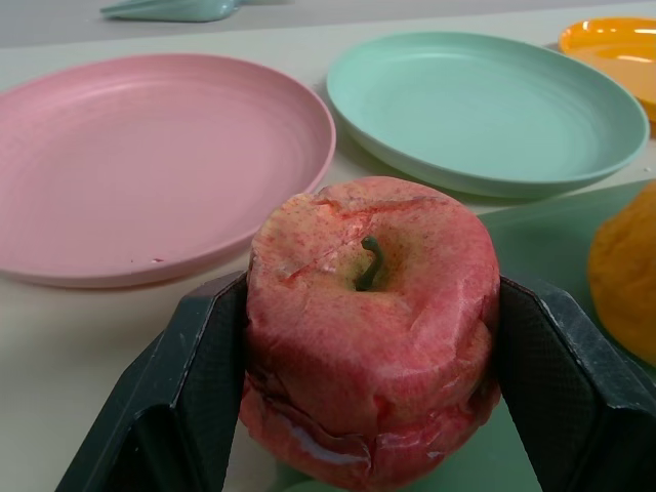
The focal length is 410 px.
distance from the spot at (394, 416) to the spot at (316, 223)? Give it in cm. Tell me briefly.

Roughly 4.7 centimeters in a straight line.

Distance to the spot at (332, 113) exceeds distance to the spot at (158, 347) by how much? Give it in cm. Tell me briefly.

The spot at (332, 113) is 19.4 centimeters farther back.

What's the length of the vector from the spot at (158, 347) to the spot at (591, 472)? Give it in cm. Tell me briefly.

That's roughly 7.1 centimeters.

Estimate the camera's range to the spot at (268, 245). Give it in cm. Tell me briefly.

Its depth is about 9.4 centimeters.

